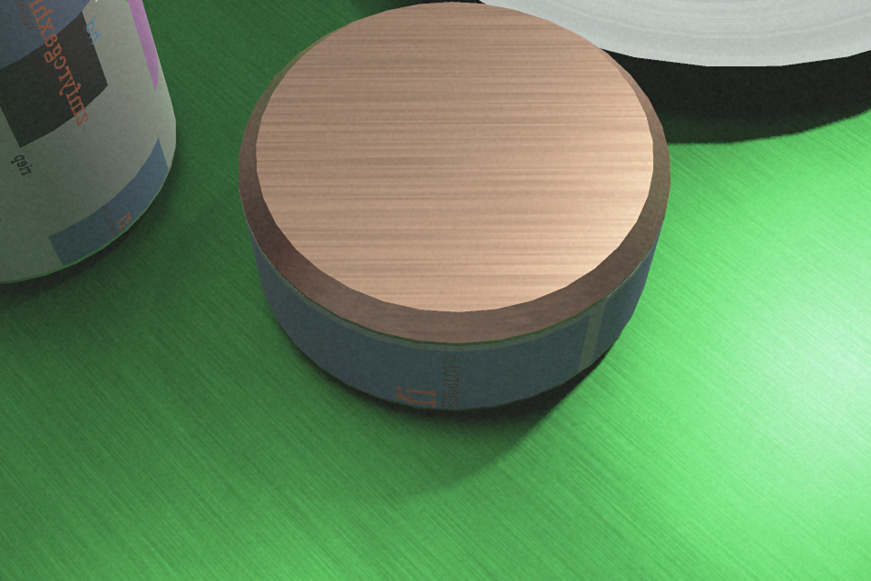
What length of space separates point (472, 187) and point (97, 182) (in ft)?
0.25

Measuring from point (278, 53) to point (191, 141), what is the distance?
33 millimetres

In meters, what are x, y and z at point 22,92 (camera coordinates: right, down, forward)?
(-0.073, -0.035, 0.201)

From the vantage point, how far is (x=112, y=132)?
0.742 ft

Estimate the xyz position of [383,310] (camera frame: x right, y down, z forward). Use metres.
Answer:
(-0.009, 0.003, 0.201)

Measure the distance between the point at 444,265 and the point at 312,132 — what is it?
0.04m

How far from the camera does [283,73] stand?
232 millimetres

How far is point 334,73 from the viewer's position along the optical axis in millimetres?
230

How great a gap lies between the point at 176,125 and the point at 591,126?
0.337ft

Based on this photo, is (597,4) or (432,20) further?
(597,4)

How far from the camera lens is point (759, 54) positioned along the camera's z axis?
0.26m

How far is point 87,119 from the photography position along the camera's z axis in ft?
0.71

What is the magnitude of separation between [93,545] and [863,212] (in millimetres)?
178

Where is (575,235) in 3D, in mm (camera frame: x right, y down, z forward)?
(26, -10, 209)

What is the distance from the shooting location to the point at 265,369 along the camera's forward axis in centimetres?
23.3

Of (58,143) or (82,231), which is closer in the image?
(58,143)

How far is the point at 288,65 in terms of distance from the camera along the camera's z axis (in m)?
0.23

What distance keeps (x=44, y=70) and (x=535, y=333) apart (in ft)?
0.33

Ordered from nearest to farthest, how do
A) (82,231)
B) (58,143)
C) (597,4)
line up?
(58,143) < (82,231) < (597,4)

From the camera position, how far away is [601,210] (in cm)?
21.2

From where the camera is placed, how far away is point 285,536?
0.21 m

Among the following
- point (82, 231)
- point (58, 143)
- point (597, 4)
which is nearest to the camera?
point (58, 143)
